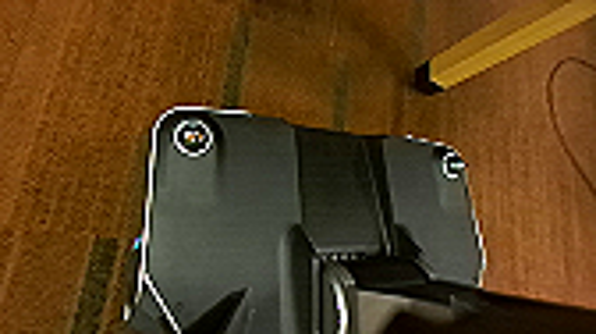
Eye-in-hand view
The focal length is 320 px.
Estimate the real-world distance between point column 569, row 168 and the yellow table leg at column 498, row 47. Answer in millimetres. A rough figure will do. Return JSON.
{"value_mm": 939}
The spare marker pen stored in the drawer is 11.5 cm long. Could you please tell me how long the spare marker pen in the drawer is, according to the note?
11.5 cm
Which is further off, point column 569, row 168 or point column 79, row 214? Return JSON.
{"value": "point column 569, row 168"}
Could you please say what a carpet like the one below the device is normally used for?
Covering a floor
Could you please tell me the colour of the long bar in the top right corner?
Yellow with a black end
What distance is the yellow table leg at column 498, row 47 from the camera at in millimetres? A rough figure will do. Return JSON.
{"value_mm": 873}
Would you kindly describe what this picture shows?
A dark grey and black gripper-like device is seen from above over a brownish-orange floor with darker stripes, with a yellow bar and a thin curved line at the upper right.
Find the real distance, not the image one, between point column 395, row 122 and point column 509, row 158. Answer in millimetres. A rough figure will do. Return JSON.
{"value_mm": 572}
